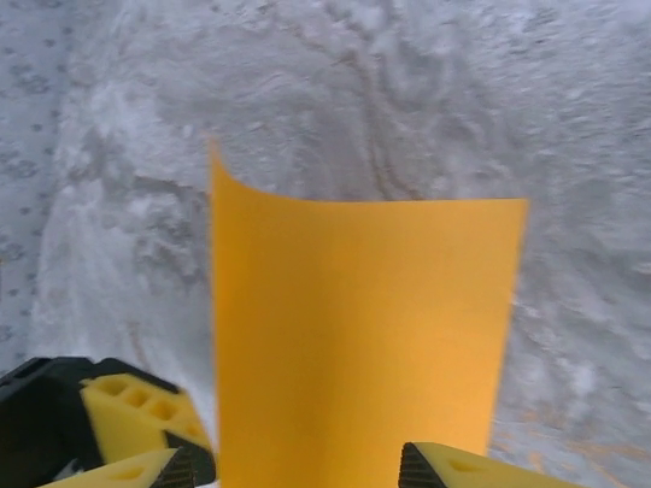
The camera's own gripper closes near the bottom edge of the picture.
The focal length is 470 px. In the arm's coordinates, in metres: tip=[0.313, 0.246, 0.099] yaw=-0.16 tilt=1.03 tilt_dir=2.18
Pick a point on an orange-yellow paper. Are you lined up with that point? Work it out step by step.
Orange-yellow paper: pixel (363, 312)
Spot straight below the gripper: (499, 436)
Error right in the picture ≈ -0.051 m
Error up in the picture ≈ 0.046 m
Picture right, in the arm's axes = (cos(yaw), sin(yaw)) = (cos(-0.16), sin(-0.16)) = (0.987, -0.159)
Picture up, in the arm's axes = (-sin(yaw), cos(yaw)) = (0.159, 0.987)
Move = error right × picture right + error up × picture up = -0.051 × (0.987, -0.159) + 0.046 × (0.159, 0.987) = (-0.043, 0.054) m
Target = tip + move = (0.313, 0.246) + (-0.043, 0.054) = (0.270, 0.300) m
Distance to move = √((-0.043)² + 0.054²) = 0.069 m
Lined up (within 0.02 m)? 0.069 ≥ 0.02, so no
